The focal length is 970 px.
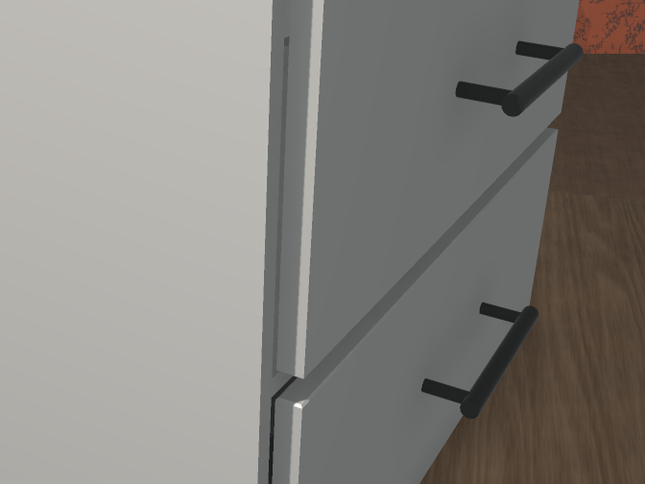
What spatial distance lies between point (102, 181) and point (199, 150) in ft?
0.157

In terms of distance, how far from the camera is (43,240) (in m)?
0.390

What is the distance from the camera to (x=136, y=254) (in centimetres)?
37.0

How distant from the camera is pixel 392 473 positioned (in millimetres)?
521

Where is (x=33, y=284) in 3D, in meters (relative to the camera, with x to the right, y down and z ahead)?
(-0.119, 0.018, 0.402)

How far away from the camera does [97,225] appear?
37.4 centimetres

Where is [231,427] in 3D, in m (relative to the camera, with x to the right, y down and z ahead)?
(-0.036, 0.073, 0.381)

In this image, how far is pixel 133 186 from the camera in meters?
0.358

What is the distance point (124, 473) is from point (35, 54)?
0.595ft

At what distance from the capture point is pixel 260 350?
1.179ft

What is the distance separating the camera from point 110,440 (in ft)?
1.364

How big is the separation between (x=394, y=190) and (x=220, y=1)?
133 millimetres

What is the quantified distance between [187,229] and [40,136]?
7.0cm

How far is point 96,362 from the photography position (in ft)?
1.319

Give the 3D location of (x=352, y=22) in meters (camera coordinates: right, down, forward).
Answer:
(0.011, -0.076, 0.336)

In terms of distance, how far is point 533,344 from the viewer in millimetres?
760

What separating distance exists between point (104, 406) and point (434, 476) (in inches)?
10.48
